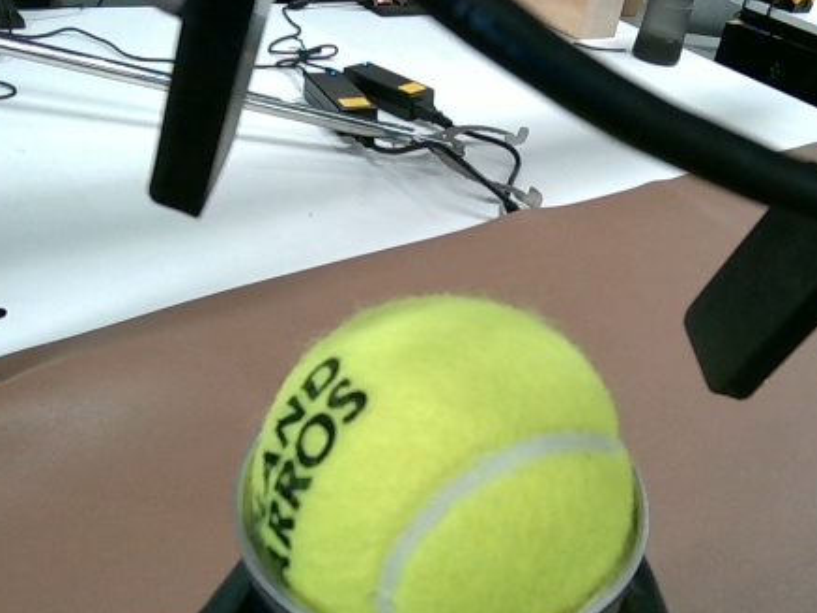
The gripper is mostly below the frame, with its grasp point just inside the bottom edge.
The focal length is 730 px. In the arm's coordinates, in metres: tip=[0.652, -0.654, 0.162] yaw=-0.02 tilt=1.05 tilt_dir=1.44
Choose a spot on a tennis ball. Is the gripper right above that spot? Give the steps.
Tennis ball: at (445, 468)
Spot straight below the gripper: (446, 610)
Offset right in the image ~ -0.009 m
Offset up in the image ~ -0.024 m, after correcting for the viewing angle (in raw pixels, the point is above the landing spot)
Image right, in the arm's axes = (cos(yaw), sin(yaw)) = (cos(-0.02), sin(-0.02)) = (1.000, -0.020)
Image up, in the arm's axes = (-sin(yaw), cos(yaw)) = (0.020, 1.000)
Move = offset right * image right + offset up * image up = -0.009 * (1.000, -0.020) + (-0.024) * (0.020, 1.000) = (-0.009, -0.024) m
New position = tip + move = (0.652, -0.654) + (-0.009, -0.024) = (0.643, -0.678) m
Length of the move = sqrt((-0.009)**2 + (-0.024)**2) = 0.026 m
Lined up (within 0.02 m)? 0.026 >= 0.02, so no
